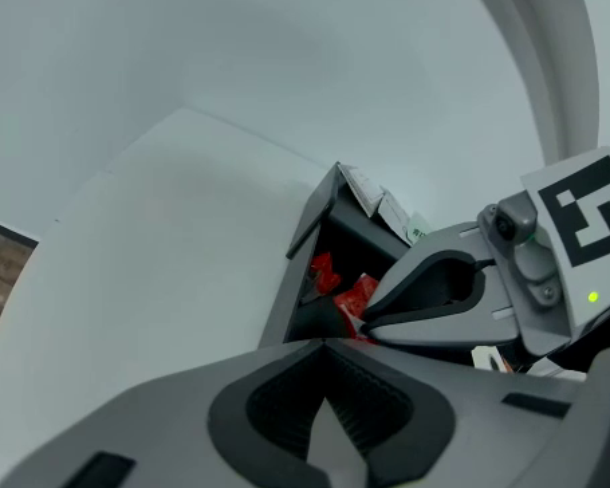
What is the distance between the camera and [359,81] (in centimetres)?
33.9

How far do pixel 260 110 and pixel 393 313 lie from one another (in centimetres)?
43.0

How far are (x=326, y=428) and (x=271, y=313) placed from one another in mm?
106

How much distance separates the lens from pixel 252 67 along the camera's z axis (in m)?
0.306

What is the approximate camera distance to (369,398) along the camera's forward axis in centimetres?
6.5

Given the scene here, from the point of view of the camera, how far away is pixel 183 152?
0.823 feet

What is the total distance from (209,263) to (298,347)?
0.120 m

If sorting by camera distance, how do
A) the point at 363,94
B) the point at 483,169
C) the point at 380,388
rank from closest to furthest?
the point at 380,388, the point at 363,94, the point at 483,169

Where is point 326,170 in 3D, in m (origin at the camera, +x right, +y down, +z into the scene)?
(0.051, -0.181, 0.479)

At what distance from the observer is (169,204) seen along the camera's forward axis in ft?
0.622

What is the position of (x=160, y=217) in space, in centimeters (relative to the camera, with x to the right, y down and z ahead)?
(-14.0, -2.5, 17.5)

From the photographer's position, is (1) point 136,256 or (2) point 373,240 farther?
(2) point 373,240

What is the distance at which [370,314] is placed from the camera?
147 mm

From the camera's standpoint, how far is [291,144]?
432 mm

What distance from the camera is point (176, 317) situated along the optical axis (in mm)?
134

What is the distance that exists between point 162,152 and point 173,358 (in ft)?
0.821

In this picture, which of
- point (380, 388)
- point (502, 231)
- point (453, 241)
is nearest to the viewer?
point (380, 388)

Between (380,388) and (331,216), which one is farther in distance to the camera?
(331,216)

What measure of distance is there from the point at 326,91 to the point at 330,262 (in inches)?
14.10

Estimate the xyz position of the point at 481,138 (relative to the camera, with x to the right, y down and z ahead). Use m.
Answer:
(0.527, -0.321, 0.438)

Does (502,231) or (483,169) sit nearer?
(502,231)

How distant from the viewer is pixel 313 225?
19.6 cm

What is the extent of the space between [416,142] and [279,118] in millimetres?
350
